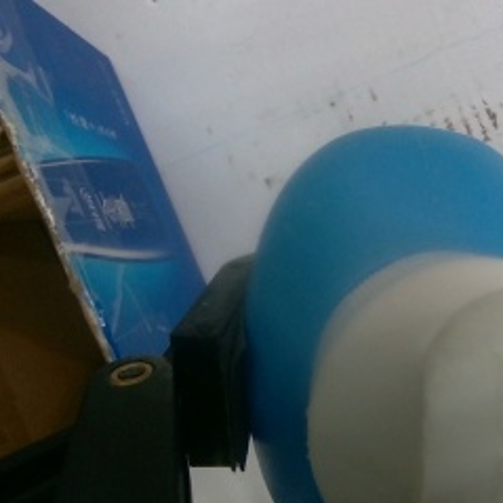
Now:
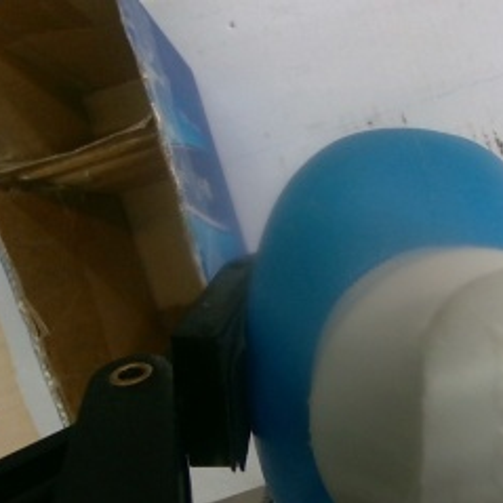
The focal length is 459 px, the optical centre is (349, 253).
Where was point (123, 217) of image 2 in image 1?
[46, 246]
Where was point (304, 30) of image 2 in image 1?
out of view
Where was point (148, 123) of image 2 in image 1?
[0, 137]
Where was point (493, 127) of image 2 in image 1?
[482, 95]
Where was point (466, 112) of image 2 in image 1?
[448, 80]
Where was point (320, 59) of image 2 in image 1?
[266, 32]
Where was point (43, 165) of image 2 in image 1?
out of view
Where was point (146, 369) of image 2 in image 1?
on the gripper
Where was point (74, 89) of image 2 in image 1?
out of view
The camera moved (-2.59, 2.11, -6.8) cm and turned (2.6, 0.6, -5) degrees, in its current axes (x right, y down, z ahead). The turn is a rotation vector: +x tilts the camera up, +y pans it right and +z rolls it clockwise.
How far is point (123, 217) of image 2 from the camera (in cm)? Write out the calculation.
Same point in image 1: (46, 246)
Lens distortion: small
Corrected for the turn = (46, 246) rotated by (-2.6, -0.6, 5) degrees = (40, 240)
Shift in x = 40 − 123 = -83 px
Pixels from centre = 40 − 349 = -309 px
Depth = (focal length × move right − pixels from centre × move ahead) / shift = (459 × (-2.59) − (-309) × (-6.8)) / (-83) = (-1188.81 − 2101.2) / (-83) = -3290.01 / (-83) = 39.6 cm
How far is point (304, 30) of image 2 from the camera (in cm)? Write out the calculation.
Same point in image 1: out of view, so can't triangulate
Depth by eye ≈ 41.1 cm
